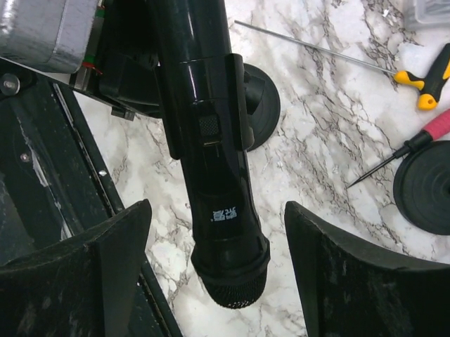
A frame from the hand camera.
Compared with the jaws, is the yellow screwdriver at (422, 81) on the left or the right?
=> right
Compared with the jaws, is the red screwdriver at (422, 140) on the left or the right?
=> right
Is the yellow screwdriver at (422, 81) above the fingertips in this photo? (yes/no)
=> Yes.
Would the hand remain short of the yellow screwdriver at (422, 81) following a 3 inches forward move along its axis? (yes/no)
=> Yes.
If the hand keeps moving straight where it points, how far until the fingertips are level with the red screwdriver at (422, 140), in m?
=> 0.15
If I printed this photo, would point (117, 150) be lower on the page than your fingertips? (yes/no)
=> No.
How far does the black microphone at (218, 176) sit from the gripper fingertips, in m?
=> 0.02
